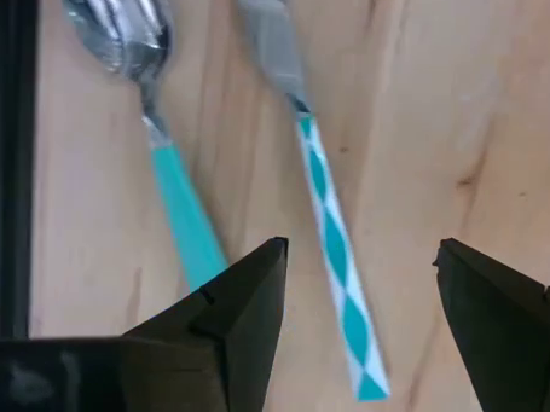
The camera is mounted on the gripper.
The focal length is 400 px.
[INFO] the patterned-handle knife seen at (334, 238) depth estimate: 16cm
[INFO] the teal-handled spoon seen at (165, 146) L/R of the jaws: left
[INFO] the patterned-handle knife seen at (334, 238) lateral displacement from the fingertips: 1cm left
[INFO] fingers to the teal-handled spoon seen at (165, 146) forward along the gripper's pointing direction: 6cm
